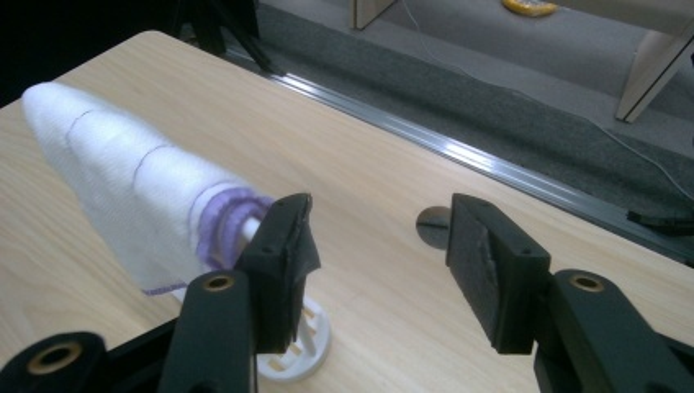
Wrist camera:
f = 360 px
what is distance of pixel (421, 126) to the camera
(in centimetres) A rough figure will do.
127 cm

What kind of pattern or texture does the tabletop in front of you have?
Light wood grain

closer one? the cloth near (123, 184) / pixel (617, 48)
the cloth near (123, 184)

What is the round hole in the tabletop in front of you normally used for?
It is normally used for passing cables through the table.

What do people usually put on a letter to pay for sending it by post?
A postage stamp

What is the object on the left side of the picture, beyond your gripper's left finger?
It is a white cloth with purple edging, draped over a white rod.

